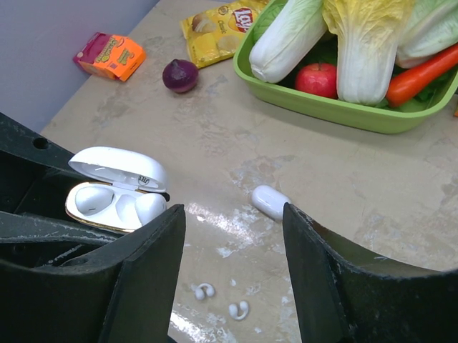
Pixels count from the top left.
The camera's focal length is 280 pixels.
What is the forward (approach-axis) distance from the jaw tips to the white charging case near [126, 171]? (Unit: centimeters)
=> approx. 0.7 centimeters
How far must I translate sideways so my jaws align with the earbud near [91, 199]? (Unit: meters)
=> 0.070 meters left
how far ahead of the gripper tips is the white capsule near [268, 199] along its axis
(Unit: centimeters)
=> approx. 16.6 centimeters
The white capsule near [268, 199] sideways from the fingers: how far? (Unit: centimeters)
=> 5.2 centimeters right
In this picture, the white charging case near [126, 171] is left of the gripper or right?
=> left
